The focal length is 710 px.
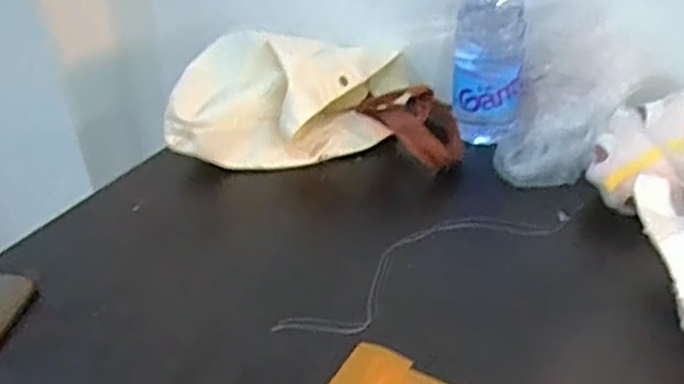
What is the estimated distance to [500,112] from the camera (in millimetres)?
719

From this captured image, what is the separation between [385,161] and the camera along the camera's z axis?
754 mm

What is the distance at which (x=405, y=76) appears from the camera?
838mm

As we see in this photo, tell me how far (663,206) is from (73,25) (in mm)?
914

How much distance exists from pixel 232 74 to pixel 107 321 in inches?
11.27

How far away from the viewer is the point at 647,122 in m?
0.615

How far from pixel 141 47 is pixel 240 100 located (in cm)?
36.5

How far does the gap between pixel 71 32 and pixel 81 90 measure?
3.92 inches

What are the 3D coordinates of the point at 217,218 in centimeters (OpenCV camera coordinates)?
(-12.0, 2.5, 68.3)

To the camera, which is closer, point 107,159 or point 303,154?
point 303,154

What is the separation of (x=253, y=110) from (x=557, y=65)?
0.313 metres

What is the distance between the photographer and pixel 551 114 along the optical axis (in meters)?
0.673

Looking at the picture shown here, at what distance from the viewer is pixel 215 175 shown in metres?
0.737

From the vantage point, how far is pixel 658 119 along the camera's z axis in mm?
608

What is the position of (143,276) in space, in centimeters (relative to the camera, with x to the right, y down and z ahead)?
(-16.8, 7.2, 59.9)

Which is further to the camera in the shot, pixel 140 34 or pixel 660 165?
pixel 140 34

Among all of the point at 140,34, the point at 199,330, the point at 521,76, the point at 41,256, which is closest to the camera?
the point at 199,330

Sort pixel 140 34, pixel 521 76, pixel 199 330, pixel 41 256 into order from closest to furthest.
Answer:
pixel 199 330 < pixel 41 256 < pixel 521 76 < pixel 140 34

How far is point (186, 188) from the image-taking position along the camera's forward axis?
0.715m

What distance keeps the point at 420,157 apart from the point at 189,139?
0.233 metres

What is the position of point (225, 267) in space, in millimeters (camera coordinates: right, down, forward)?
(-104, 67, 631)

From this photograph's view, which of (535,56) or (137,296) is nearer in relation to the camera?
(137,296)

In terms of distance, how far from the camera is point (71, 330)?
0.533m
